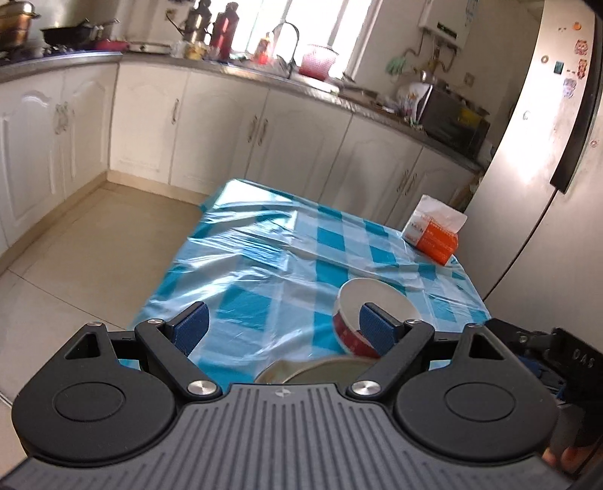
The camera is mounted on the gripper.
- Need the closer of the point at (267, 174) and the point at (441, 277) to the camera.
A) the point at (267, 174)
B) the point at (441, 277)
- B) the point at (441, 277)
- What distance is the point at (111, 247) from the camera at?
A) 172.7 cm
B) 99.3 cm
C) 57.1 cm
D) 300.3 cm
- B) 99.3 cm
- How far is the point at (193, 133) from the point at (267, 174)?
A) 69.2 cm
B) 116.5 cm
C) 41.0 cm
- C) 41.0 cm
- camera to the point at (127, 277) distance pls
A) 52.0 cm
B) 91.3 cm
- B) 91.3 cm
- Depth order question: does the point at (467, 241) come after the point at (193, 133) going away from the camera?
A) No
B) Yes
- A) No
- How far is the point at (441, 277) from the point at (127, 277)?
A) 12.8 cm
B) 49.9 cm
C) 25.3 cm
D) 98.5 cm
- D) 98.5 cm
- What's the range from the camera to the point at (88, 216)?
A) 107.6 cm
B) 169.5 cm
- A) 107.6 cm
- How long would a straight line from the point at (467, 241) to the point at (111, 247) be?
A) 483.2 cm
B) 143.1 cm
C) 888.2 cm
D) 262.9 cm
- B) 143.1 cm
